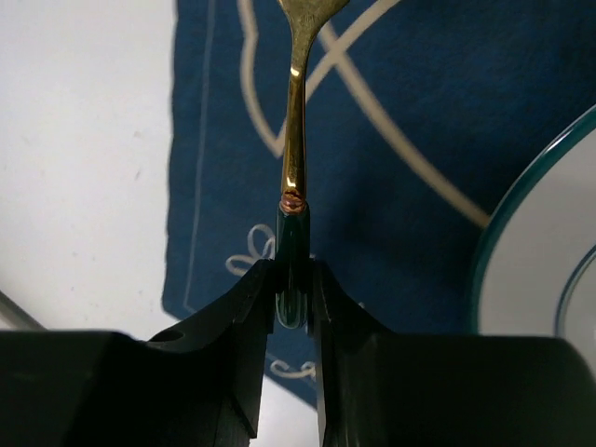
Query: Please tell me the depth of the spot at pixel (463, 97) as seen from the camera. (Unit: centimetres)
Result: Roughly 11.4 centimetres from the viewpoint.
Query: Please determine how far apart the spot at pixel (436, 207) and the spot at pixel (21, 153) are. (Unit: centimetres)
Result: Around 29.9 centimetres, point to point.
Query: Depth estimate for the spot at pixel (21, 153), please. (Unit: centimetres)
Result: 27.1 centimetres, roughly.
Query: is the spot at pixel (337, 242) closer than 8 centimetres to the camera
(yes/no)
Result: No
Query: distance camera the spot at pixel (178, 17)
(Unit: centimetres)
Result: 15.3 centimetres.
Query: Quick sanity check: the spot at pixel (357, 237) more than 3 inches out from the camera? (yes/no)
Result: Yes
